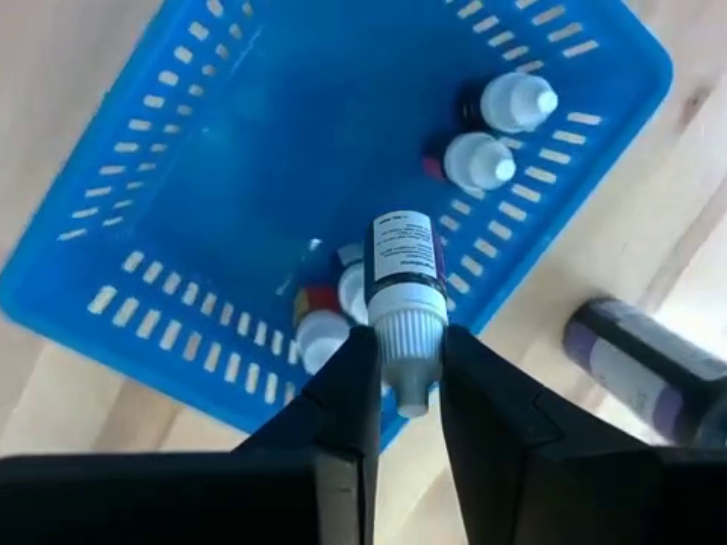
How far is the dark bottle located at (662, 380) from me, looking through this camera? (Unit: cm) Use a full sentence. From the viewpoint of this photo, the dark bottle located at (662, 380) is 16.6cm away.
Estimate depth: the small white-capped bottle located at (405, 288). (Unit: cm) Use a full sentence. From where the picture was taken, the small white-capped bottle located at (405, 288) is about 10.4cm away.
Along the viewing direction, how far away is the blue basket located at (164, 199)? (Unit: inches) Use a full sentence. The range from the camera to the blue basket located at (164, 199) is 6.7in.
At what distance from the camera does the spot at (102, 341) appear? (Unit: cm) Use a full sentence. The camera sees the spot at (102, 341) at a depth of 13.0cm.
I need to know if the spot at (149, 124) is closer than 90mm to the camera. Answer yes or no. no
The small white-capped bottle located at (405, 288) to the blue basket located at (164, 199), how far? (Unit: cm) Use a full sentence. Between the small white-capped bottle located at (405, 288) and the blue basket located at (164, 199), the distance is 10.5cm.
